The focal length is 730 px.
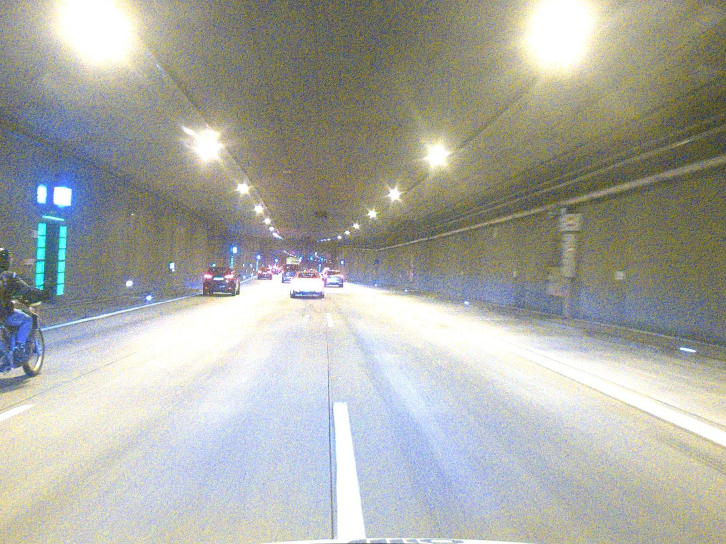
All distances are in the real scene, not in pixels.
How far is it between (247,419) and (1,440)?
2272 millimetres

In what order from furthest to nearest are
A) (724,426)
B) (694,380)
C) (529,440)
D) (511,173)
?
(511,173)
(694,380)
(724,426)
(529,440)

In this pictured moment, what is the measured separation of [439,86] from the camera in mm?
14366

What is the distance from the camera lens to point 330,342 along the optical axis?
15.3m

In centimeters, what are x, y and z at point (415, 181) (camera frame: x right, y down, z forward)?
(215, -350, 2973)

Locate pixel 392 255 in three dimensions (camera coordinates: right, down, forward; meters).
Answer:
(2.79, -1.51, 69.20)

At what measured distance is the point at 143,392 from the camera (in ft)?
30.4

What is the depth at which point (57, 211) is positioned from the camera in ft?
76.1

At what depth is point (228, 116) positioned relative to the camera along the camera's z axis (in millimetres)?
18162

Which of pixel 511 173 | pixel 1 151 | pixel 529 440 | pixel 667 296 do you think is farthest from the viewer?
pixel 511 173

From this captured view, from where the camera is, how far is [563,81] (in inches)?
534

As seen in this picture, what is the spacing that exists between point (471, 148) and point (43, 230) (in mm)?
12860

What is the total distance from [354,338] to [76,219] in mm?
13134

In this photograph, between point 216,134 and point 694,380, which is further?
point 216,134

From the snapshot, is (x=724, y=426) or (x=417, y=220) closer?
(x=724, y=426)

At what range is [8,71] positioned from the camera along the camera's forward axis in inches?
574

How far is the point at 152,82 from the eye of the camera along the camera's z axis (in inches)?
595

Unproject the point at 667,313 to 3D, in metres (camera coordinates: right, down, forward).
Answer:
(6.81, 0.87, 16.34)

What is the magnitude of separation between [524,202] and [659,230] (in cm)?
1088

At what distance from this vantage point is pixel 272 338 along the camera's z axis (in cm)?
1635

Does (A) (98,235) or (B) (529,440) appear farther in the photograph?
(A) (98,235)

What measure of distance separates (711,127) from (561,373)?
21.2 feet

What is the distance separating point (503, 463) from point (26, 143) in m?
18.7
